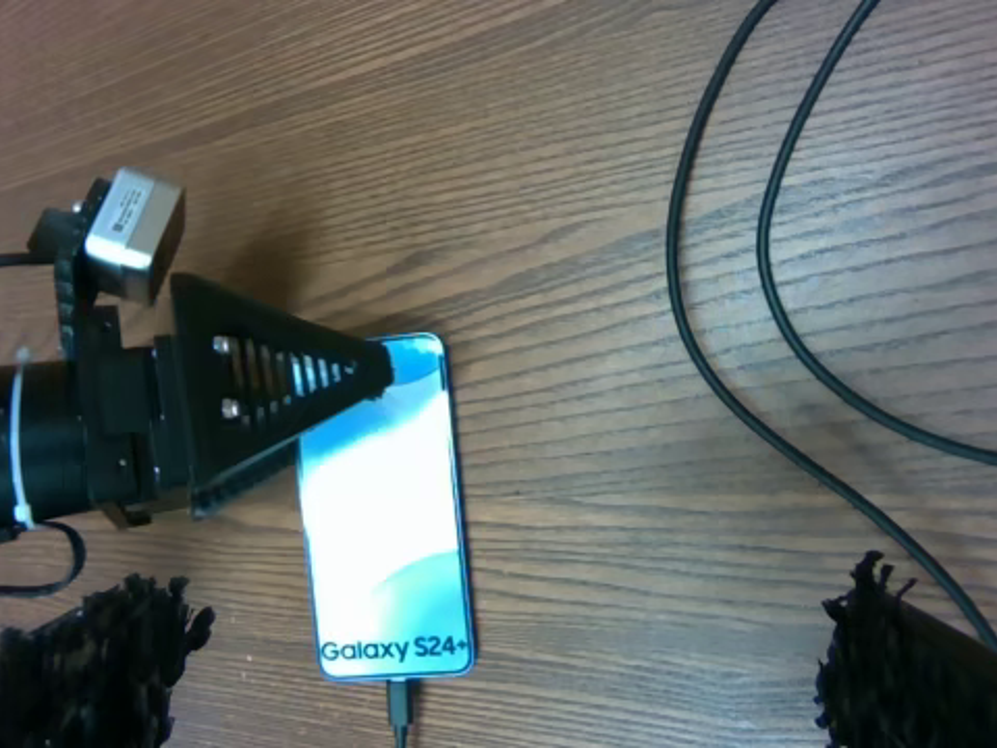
To get my fingers lined up with the phone, which way and how far do I move sideways? In mm, please.
Answer: From here, 67 mm to the left.
How much more must the gripper move forward for its fingers to be level with the phone? In mm, please.
Answer: 206 mm.
